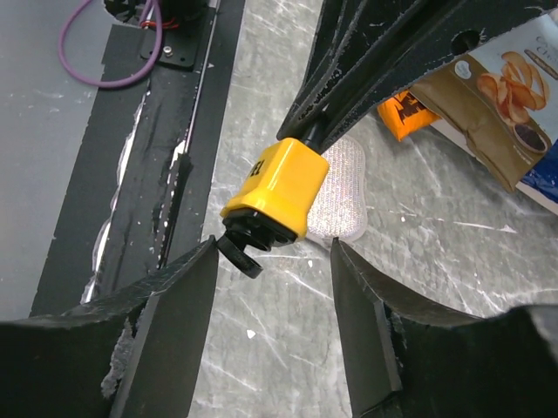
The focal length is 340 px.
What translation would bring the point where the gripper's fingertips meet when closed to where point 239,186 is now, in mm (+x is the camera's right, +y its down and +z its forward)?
(-52, -44, 280)

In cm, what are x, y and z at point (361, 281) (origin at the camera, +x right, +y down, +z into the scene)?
(2.1, 2.1, 9.7)

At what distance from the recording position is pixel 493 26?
10.8 cm

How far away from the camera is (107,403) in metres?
0.066

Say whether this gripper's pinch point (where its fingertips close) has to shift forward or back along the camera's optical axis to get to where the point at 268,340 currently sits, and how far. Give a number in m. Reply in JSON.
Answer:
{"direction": "forward", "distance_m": 0.234}

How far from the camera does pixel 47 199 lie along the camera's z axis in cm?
38.0

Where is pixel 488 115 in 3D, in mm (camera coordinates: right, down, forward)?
(275, -124, 459)

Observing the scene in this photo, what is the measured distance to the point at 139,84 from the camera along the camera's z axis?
0.439 metres

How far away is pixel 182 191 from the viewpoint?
0.418 meters

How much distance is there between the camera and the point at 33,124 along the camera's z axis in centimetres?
40.1

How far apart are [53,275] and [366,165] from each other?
0.395 metres

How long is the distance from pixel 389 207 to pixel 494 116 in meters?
0.191

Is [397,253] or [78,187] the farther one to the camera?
[397,253]

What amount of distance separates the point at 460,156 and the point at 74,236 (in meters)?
0.520

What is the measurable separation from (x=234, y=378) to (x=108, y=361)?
1.129 ft

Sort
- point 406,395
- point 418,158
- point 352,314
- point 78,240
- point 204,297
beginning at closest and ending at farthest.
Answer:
1. point 406,395
2. point 352,314
3. point 204,297
4. point 78,240
5. point 418,158

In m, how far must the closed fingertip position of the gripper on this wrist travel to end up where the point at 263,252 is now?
0.265

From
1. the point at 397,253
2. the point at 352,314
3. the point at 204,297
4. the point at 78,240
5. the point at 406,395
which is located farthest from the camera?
the point at 397,253

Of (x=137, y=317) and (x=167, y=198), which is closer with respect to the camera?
(x=137, y=317)

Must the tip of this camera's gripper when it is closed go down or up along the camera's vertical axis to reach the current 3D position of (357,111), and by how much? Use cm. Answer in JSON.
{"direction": "up", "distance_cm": 5.7}

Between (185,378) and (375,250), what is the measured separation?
0.364m

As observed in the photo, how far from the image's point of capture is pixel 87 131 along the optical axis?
16.13 inches

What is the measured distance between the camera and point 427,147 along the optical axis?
0.498 metres

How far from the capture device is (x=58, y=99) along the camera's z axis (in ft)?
1.362

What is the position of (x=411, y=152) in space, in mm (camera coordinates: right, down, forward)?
(182, -78, 491)

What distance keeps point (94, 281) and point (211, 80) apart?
0.293 meters
